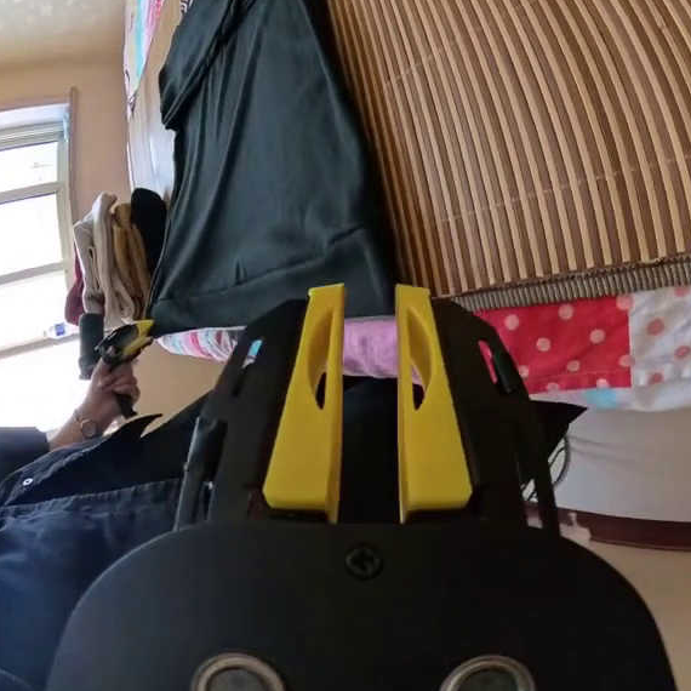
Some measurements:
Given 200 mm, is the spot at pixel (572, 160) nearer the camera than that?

yes

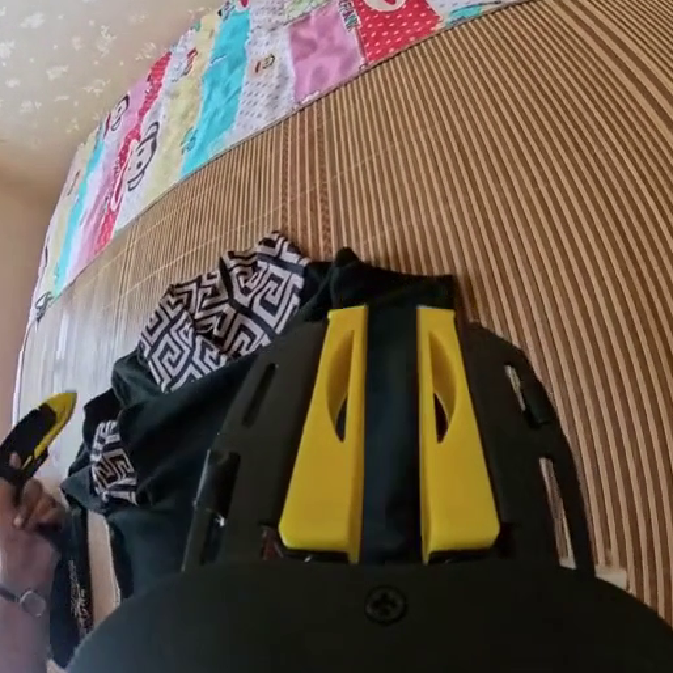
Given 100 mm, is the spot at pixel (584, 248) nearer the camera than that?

no

